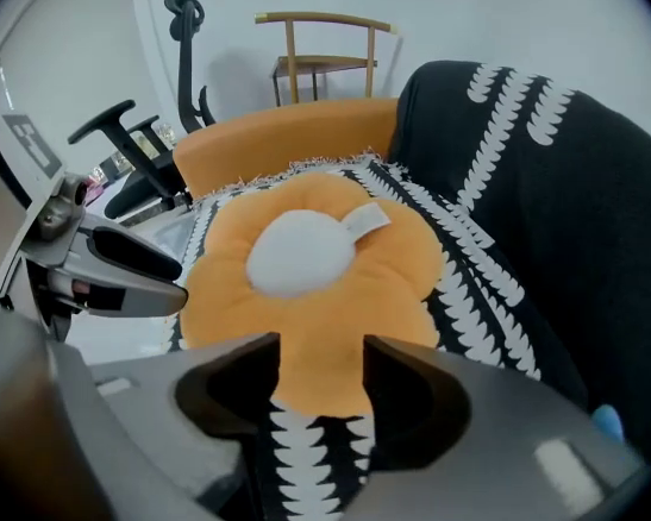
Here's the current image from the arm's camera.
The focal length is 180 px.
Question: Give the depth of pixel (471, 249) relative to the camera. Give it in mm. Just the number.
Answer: 233

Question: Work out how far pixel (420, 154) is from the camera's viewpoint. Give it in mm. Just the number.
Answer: 340

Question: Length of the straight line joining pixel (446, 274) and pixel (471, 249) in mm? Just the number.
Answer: 87

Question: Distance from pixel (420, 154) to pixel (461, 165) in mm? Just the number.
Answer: 111

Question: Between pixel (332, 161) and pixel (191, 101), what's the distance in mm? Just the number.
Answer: 577

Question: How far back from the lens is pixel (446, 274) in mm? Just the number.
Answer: 201

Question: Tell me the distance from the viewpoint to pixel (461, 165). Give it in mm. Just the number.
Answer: 259

